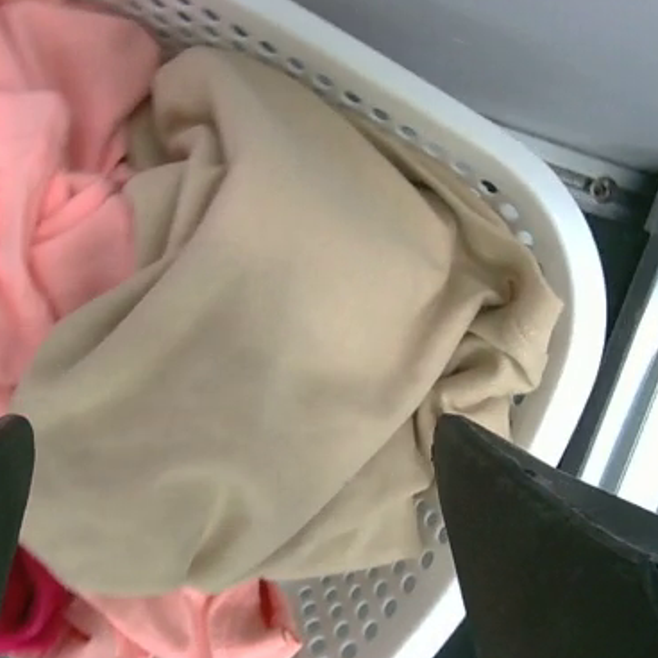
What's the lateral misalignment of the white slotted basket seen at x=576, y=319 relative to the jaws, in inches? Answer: Right: 4.5 in.
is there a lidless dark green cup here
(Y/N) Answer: N.
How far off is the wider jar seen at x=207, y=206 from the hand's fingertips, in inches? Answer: No wider jar in view.
